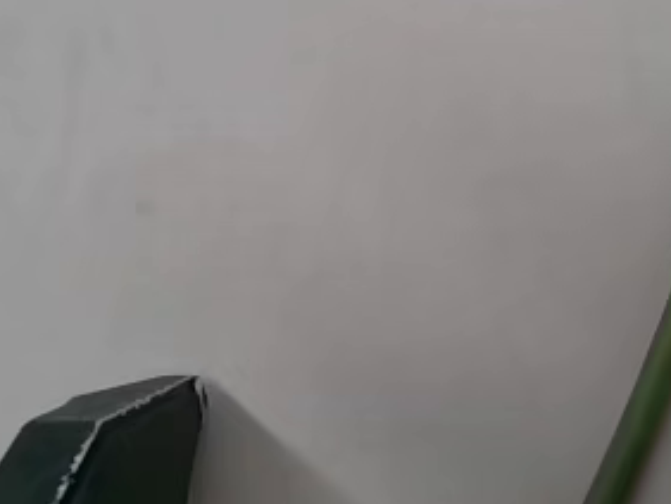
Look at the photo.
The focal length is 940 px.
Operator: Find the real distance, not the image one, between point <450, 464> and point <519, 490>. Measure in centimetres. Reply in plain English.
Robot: Going straight from point <450, 464> to point <519, 490> covers 0.8 centimeters.
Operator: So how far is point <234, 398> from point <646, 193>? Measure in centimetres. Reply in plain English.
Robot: Point <234, 398> and point <646, 193> sit about 5.2 centimeters from each other.
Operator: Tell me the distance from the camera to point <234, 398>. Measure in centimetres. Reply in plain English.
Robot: Judging by eye, point <234, 398> is 10.5 centimeters from the camera.
